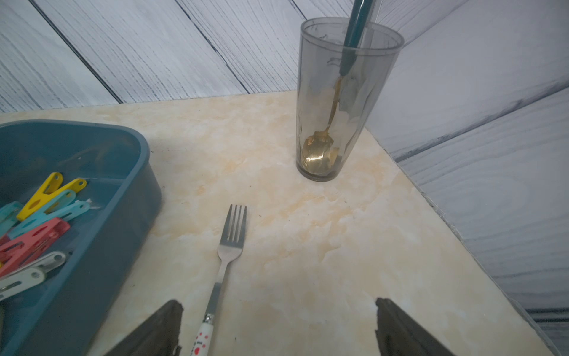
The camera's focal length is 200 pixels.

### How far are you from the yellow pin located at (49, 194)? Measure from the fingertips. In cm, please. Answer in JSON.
{"answer_cm": 27.0}

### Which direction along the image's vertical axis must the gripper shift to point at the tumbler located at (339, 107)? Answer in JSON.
{"answer": "up"}

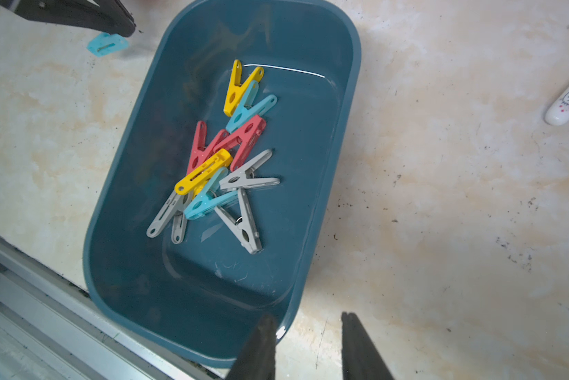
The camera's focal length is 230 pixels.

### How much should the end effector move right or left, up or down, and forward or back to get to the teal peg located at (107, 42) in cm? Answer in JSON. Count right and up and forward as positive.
{"right_cm": -23.0, "up_cm": 10.2, "forward_cm": 23.1}

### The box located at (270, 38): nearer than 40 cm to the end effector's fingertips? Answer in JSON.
{"answer": true}

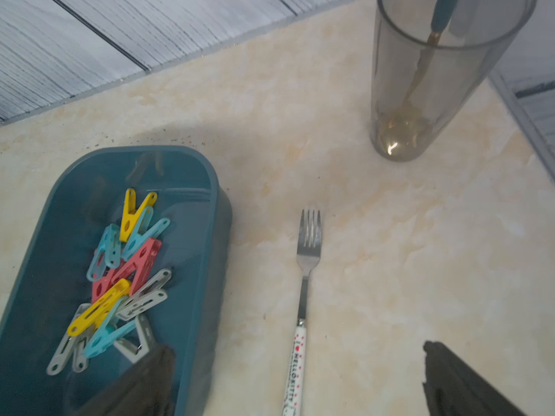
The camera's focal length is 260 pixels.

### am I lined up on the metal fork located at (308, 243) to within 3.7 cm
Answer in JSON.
{"answer": false}

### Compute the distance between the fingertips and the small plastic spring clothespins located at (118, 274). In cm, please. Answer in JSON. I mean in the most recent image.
{"answer_cm": 25.1}

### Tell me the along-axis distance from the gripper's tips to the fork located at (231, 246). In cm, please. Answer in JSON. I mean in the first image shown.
{"answer_cm": 8.2}

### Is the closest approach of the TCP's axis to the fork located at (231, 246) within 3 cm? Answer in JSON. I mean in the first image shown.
{"answer": false}

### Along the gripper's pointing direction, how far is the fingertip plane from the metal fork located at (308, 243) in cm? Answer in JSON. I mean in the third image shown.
{"answer_cm": 14.1}

